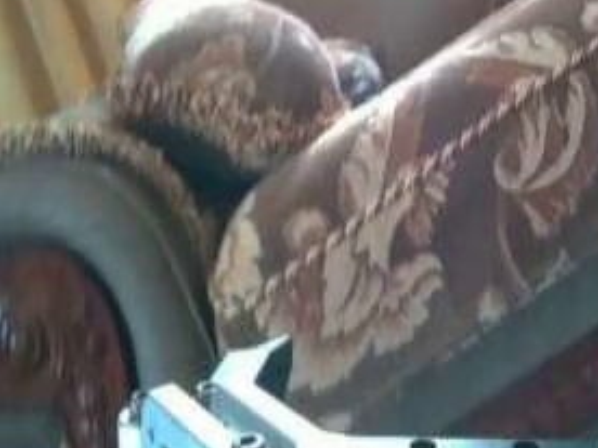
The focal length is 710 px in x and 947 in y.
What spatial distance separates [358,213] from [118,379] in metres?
0.300

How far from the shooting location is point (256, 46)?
93.2 cm

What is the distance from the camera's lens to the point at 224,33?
3.087ft

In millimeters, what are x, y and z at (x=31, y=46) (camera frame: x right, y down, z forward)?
(-795, -411, 2274)

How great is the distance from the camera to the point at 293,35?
3.184 ft

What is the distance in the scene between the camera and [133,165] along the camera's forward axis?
84.3cm

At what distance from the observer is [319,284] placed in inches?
30.20

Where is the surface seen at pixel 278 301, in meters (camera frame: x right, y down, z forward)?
(-0.018, 0.060, 0.772)

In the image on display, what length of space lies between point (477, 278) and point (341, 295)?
149 millimetres

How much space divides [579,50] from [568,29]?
2.6cm

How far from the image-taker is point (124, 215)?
827mm

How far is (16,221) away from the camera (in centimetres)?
81.9

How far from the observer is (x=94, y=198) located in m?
0.823

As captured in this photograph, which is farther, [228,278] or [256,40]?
[256,40]

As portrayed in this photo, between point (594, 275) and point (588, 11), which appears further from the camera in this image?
point (594, 275)

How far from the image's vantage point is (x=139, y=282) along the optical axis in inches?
32.75

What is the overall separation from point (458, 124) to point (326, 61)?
0.283 metres

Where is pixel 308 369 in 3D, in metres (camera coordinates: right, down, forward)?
(0.014, 0.113, 0.768)

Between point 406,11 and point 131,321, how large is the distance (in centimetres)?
93.7

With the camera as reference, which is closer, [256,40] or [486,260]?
[486,260]

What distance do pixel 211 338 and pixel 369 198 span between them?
220 millimetres
